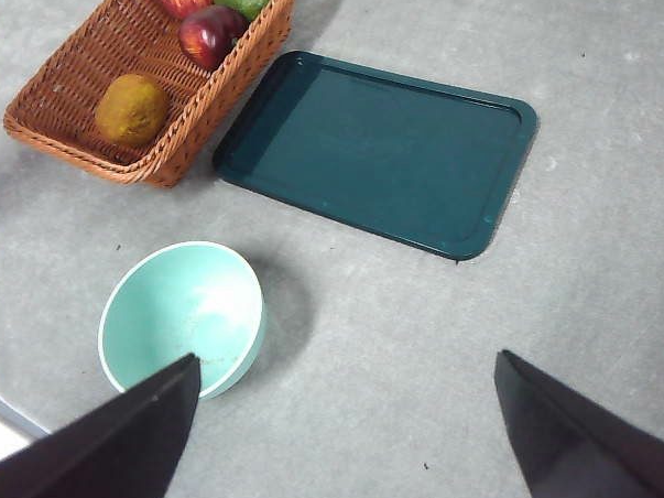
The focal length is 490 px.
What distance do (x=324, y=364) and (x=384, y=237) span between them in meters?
0.114

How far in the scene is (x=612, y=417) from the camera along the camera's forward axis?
0.087m

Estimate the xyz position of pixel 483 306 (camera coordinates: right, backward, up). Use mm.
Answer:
(113, -367, -43)

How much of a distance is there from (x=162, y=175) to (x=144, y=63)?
17.8cm

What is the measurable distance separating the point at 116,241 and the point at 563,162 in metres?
0.398

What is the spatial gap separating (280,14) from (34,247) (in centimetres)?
32.2

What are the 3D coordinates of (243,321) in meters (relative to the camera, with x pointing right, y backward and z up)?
(-0.071, -0.402, -0.058)

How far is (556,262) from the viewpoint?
14.59 inches

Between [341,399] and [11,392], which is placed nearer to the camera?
[341,399]

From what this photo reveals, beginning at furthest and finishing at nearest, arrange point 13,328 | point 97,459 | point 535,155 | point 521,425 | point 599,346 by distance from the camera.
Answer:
1. point 13,328
2. point 535,155
3. point 599,346
4. point 521,425
5. point 97,459

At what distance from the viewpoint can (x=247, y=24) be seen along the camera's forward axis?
490 millimetres

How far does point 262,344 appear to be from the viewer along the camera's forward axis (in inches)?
15.37

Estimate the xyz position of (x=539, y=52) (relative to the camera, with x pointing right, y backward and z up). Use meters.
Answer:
(0.194, -0.461, 0.184)

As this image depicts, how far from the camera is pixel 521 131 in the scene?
0.419 meters

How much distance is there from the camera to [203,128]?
1.539 ft

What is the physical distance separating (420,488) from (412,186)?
0.758 feet

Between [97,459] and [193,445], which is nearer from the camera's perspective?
[97,459]

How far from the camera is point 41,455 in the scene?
7.9cm

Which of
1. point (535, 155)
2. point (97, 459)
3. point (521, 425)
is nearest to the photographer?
point (97, 459)

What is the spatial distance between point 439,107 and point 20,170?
0.430m

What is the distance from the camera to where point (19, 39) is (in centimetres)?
63.2

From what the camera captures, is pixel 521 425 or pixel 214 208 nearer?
pixel 521 425

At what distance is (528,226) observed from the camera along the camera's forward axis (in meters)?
0.388
